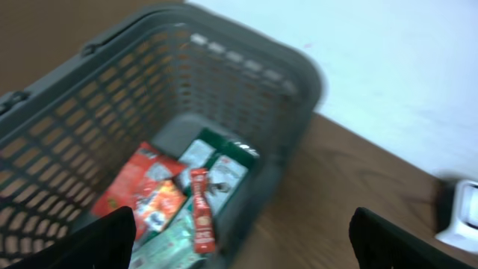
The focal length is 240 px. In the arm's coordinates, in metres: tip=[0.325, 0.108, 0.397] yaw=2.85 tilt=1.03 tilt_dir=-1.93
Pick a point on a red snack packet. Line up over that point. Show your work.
Red snack packet: pixel (205, 241)
Where the gripper would land: below the picture
Gap right in the picture ≈ -0.016 m
Gap up in the picture ≈ 0.044 m
Picture right, in the arm's axes = (cos(yaw), sin(yaw)) = (cos(2.85), sin(2.85)) = (-0.958, 0.287)
Picture up, in the arm's axes = (-sin(yaw), cos(yaw)) = (-0.287, -0.958)
Move = gap right × picture right + gap up × picture up = -0.016 × (-0.958, 0.287) + 0.044 × (-0.287, -0.958) = (0.003, -0.047) m
New position = tip + move = (0.325, 0.108) + (0.003, -0.047) = (0.328, 0.061) m
Length of the move = √(0.003² + (-0.047)²) = 0.047 m
Lined up before the move (within 0.02 m)? 0.047 ≥ 0.02, so no
